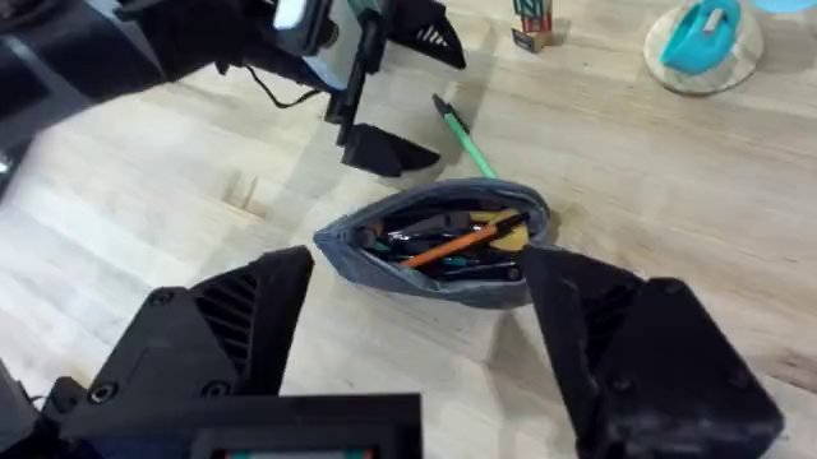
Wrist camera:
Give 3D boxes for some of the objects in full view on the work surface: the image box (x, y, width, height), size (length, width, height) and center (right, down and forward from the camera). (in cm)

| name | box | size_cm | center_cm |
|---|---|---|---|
| gray pencil pouch | [314, 178, 236, 131] | [20.2, 10.6, 9.6] | [2.4, 1.3, 44.4] |

